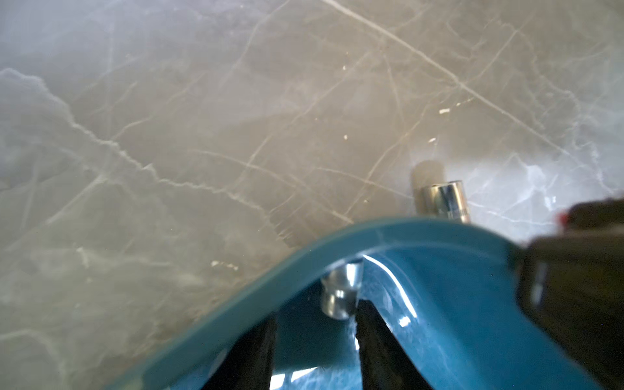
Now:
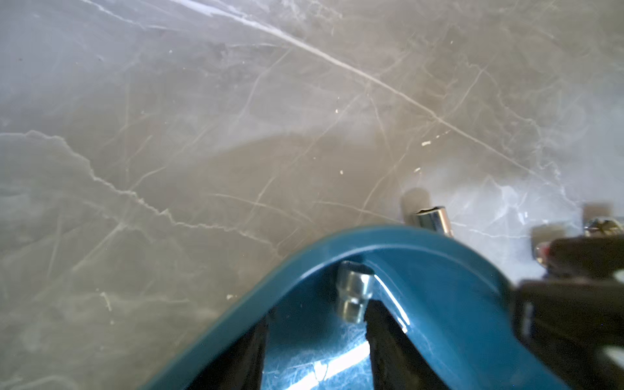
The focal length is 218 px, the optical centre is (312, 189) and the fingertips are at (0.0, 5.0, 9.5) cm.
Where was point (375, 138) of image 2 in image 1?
[386, 101]
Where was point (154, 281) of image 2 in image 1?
[134, 241]
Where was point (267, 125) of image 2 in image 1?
[264, 79]
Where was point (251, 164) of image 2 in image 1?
[244, 121]
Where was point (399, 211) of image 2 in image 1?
[409, 184]
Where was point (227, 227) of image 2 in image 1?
[215, 188]
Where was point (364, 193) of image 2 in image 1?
[369, 162]
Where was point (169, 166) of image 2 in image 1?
[155, 117]
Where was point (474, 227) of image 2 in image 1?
[493, 209]
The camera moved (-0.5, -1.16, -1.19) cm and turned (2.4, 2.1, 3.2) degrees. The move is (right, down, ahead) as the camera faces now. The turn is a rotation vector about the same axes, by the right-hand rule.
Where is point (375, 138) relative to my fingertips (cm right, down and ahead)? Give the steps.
Same point in image 1: (386, 101)
Lens distortion: small
Corrected for the turn = (386, 101) rotated by (-2.4, -2.1, -3.2) degrees = (371, 109)
Disparity in y = 109 - 138 = -29 px
Pixels from centre = 109 - 189 = -80 px
Depth = (focal length * move down - pixels from centre * move ahead) / disparity = (218 * (-1.16) - (-80) * (-1.19)) / (-29) = (-252.88 - 95.2) / (-29) = -348.08 / (-29) = 12.0 cm
Right of the camera ≈ 3.4 cm
Down from the camera ≈ -2.6 cm
From the fingertips = (right, down, depth) - fingertips = (3.4, -2.6, 12.0) - (0.0, 5.0, 9.5) = (3.4, -7.6, 2.5) cm
Between the fingers? no
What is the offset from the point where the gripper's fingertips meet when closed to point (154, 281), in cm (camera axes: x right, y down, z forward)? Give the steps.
Same point in image 1: (134, 241)
Lens distortion: small
Corrected for the turn = (134, 241) rotated by (-2.4, -2.1, -3.2) degrees = (122, 263)
Disparity in x = 122 - 154 = -32 px
Pixels from centre = 122 - 312 = -190 px
Depth = (focal length * move right - pixels from centre * move ahead) / disparity = (218 * (-0.5) - (-190) * (-1.19)) / (-32) = (-109 - 226.1) / (-32) = -335.1 / (-32) = 10.5 cm
Right of the camera ≈ -7.6 cm
Down from the camera ≈ 4.2 cm
From the fingertips = (right, down, depth) - fingertips = (-7.6, 4.2, 10.5) - (0.0, 5.0, 9.5) = (-7.6, -0.8, 1.0) cm
Between the fingers? no
